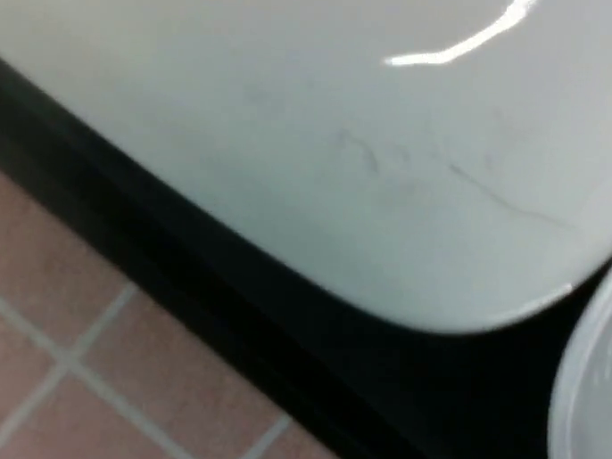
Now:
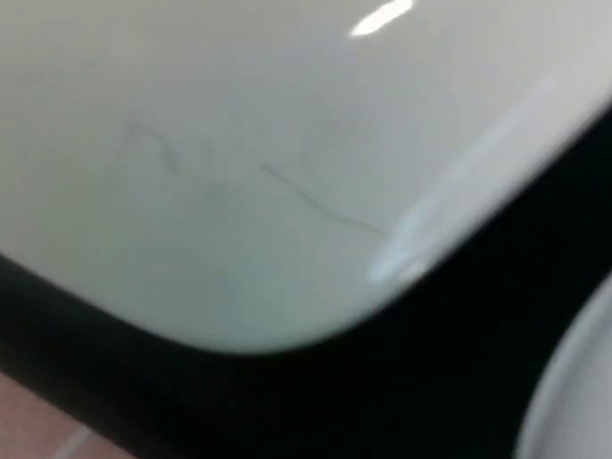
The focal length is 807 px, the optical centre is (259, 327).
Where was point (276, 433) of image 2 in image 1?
[459, 441]
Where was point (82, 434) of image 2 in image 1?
[276, 432]
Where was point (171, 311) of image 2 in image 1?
[383, 285]
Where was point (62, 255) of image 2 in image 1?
[291, 234]
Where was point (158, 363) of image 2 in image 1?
[352, 362]
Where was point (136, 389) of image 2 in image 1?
[331, 386]
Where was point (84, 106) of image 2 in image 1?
[315, 115]
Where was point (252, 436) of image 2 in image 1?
[435, 442]
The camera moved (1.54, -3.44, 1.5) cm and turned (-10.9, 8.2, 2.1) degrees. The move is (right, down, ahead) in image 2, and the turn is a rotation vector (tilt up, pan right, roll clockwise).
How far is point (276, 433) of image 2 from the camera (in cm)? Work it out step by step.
In image 1: (459, 441)
Lens distortion: small
With the camera's turn undone = (459, 441) rotated by (10.9, -8.2, -2.1) degrees = (340, 281)
Parallax in y = 281 - 433 = -152 px
Pixels from centre = 281 - 327 = -46 px
Depth = (focal length * move down - pixels from centre * move ahead) / parallax = (807 * (-3.44) - (-46) * 1.5) / (-152) = (-2776.08 - (-69)) / (-152) = -2707.08 / (-152) = 17.8 cm
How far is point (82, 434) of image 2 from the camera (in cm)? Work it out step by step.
In image 1: (276, 432)
Lens distortion: small
With the camera's turn undone = (276, 432) rotated by (10.9, -8.2, -2.1) degrees = (161, 279)
Parallax in y = 279 - 434 = -155 px
Pixels from centre = 279 - 327 = -48 px
Depth = (focal length * move down - pixels from centre * move ahead) / parallax = (807 * (-3.44) - (-48) * 1.5) / (-155) = (-2776.08 - (-72)) / (-155) = -2704.08 / (-155) = 17.4 cm
